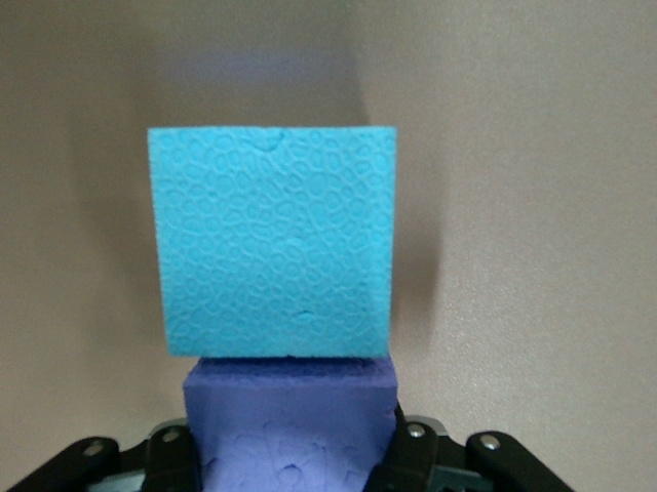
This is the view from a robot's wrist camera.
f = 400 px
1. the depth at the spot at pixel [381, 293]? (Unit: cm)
10.0
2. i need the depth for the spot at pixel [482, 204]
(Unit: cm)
15.0
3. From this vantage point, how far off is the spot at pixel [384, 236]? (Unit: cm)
9.7
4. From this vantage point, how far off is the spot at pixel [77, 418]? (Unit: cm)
19.4
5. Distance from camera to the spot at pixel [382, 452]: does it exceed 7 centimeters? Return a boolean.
true
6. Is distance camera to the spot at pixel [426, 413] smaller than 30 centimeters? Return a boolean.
true
